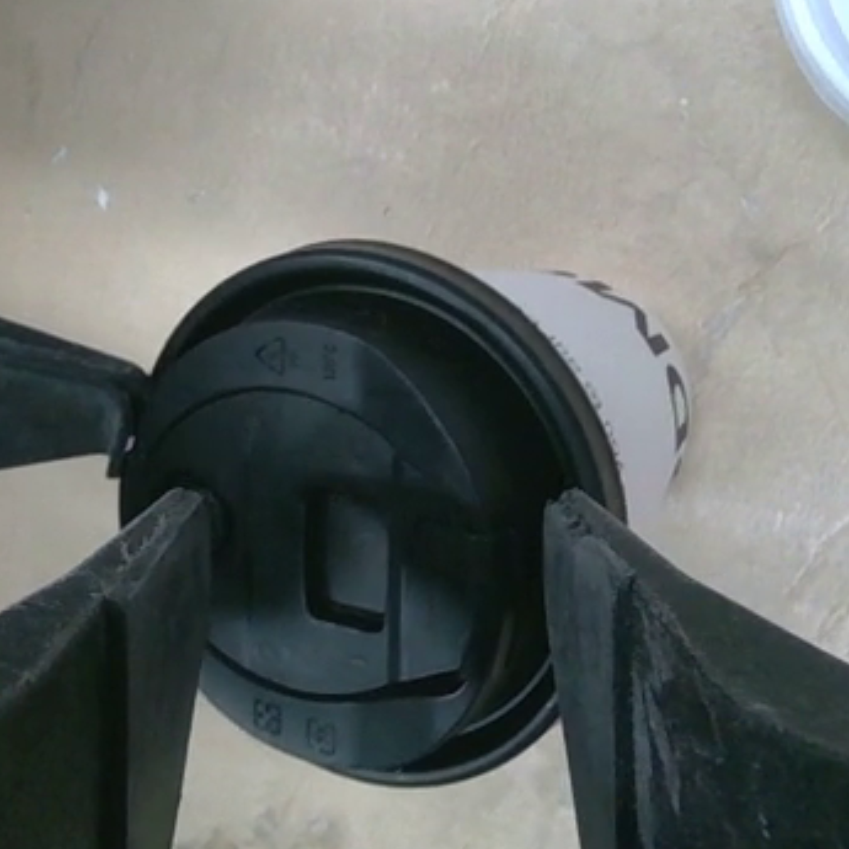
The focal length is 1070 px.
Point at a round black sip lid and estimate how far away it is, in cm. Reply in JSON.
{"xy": [370, 407], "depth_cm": 15.0}
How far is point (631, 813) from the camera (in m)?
0.097
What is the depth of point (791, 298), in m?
0.238
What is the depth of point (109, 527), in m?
0.356
